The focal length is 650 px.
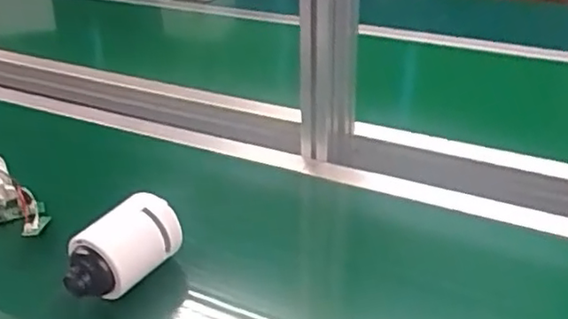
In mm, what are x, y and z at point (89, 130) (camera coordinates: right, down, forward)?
(-302, -45, 1009)

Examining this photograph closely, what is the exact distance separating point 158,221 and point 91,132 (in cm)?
38.3

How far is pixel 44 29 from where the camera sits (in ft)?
6.259

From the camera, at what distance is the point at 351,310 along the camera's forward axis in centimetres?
72.2

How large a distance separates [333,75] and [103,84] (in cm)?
40.8

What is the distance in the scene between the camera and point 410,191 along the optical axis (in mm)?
855

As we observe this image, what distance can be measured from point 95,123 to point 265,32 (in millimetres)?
707

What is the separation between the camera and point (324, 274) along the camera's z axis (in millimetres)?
730

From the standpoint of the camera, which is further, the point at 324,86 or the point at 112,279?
the point at 324,86

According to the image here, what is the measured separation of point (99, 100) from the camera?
3.664ft

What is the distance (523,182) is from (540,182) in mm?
23

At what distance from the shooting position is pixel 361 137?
98.4 centimetres

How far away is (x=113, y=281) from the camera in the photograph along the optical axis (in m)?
0.632

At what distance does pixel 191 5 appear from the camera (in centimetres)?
155.1

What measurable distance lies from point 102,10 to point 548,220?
1335 millimetres

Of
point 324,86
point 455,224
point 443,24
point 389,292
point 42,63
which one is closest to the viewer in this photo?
point 389,292

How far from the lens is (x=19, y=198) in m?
0.769

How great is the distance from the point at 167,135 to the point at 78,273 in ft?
1.205

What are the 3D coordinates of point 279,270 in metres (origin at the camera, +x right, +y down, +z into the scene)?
(-0.005, 0.126, 0.737)

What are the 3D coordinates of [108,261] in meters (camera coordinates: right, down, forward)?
(-0.168, 0.098, 0.622)

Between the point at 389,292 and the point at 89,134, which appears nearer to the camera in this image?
the point at 389,292

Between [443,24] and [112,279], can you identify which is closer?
[112,279]

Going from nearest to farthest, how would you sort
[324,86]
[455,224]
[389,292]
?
[389,292], [455,224], [324,86]
